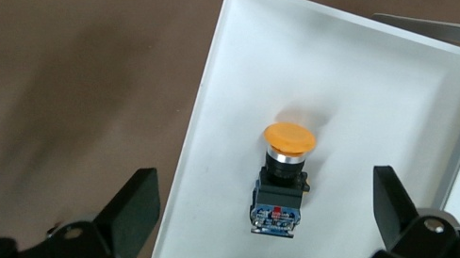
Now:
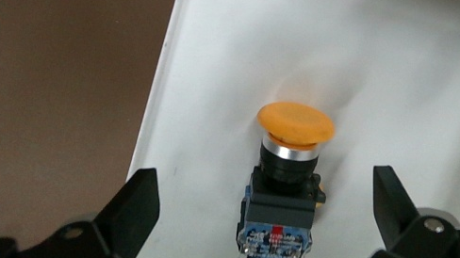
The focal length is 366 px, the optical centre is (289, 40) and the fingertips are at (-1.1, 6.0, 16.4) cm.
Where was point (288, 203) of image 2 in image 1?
[284, 191]
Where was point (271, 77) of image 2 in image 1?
[273, 106]
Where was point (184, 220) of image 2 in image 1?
[213, 204]
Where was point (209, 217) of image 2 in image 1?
[231, 202]
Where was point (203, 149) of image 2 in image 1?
[226, 155]
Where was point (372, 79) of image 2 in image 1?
[344, 107]
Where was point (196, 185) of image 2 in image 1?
[221, 179]
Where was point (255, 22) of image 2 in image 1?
[263, 69]
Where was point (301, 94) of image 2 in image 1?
[293, 118]
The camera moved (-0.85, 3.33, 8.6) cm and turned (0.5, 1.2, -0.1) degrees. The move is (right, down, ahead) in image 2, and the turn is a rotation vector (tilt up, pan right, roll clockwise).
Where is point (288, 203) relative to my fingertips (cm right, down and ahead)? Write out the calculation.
Same point in image 1: (284, 191)
Lens distortion: small
Corrected for the turn = (284, 191) rotated by (-0.5, -1.2, 0.1) degrees = (276, 195)
Parallax in x = 276 - 288 = -12 px
Pixels from centre = 276 - 289 = -13 px
Depth = (focal length × move right - pixels from centre × move ahead) / parallax = (366 × (-0.85) - (-13) × 8.6) / (-12) = (-311.1 - (-111.8)) / (-12) = -199.3 / (-12) = 16.6 cm
Right of the camera = (x - centre x) × depth / focal length = (288 - 289) × 16.6 / 366 = 0.0 cm
Down from the camera = (y - centre y) × depth / focal length = (203 - 40) × 16.6 / 366 = 7.4 cm
Offset = (right, down, depth) - fingertips = (0.0, 7.4, 16.6) - (-1.1, 6.0, 16.4) = (1.1, 1.4, 0.2) cm
Between the fingers? maybe
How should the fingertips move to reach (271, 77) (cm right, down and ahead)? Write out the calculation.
Same point in image 1: (273, 106)
Lens distortion: small
Corrected for the turn = (273, 106) rotated by (-0.5, -1.2, 0.1) degrees = (265, 109)
Parallax in y = 109 - 77 = 32 px
Pixels from centre = 109 - 40 = 69 px
Depth = (focal length × move down - pixels from centre × move ahead) / parallax = (366 × 3.33 - 69 × 8.6) / 32 = (1218.78 - 593.4) / 32 = 625.38 / 32 = 19.5 cm
Right of the camera = (x - centre x) × depth / focal length = (271 - 289) × 19.5 / 366 = -1.0 cm
Down from the camera = (y - centre y) × depth / focal length = (77 - 40) × 19.5 / 366 = 2.0 cm
Offset = (right, down, depth) - fingertips = (-1.0, 2.0, 19.5) - (-1.1, 6.0, 16.4) = (0.1, -4.0, 3.1) cm
Between the fingers? no
